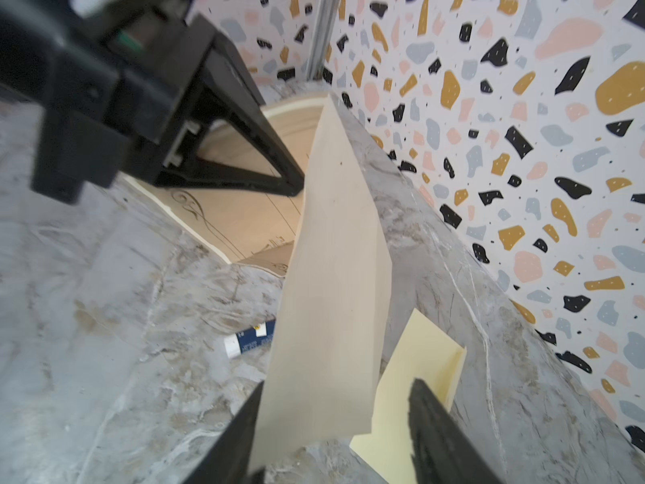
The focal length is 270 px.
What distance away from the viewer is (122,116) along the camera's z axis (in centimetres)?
9.0

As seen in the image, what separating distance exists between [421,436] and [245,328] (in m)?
0.331

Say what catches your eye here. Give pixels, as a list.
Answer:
- letter (333, 293)
- pale yellow envelope (410, 374)

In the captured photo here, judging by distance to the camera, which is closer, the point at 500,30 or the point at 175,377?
the point at 175,377

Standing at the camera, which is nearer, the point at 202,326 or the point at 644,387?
the point at 202,326

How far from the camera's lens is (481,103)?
47.6 centimetres

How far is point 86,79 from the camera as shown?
81mm

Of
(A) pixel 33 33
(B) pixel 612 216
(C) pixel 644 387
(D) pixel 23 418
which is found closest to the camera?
(A) pixel 33 33

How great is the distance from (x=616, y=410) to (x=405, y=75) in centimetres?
73.0

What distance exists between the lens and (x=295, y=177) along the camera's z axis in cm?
16.3

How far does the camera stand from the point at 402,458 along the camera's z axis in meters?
0.344

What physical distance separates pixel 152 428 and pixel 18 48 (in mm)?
335

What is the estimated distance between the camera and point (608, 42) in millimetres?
332

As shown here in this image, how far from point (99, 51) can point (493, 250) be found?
63.8 centimetres

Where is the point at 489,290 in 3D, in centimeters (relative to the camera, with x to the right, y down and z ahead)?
(34.0, 9.1, 52.8)

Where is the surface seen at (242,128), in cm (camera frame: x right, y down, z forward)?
(-3.7, -5.0, 12.9)

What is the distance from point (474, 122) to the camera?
49.7 cm

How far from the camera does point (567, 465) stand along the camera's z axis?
0.391 m
